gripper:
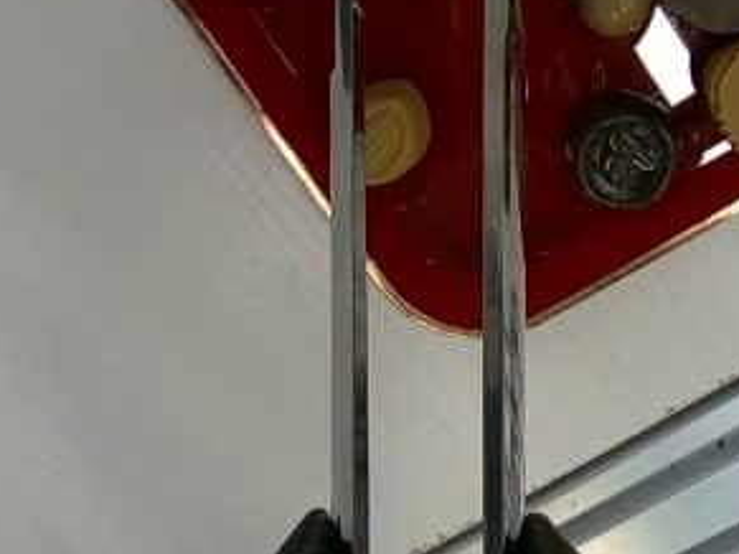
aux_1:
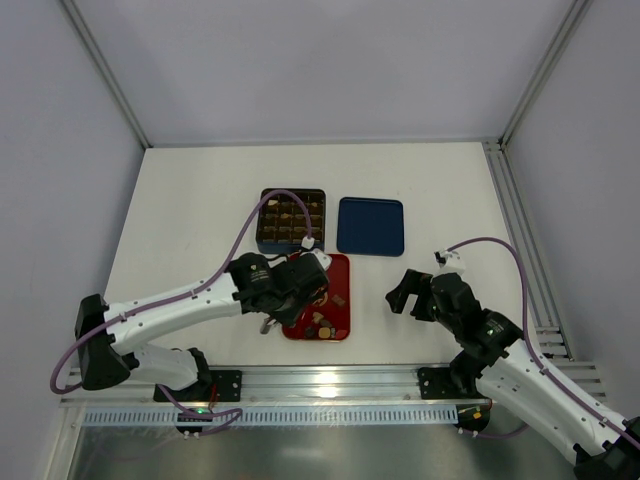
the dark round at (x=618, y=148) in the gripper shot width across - 2.6 cm
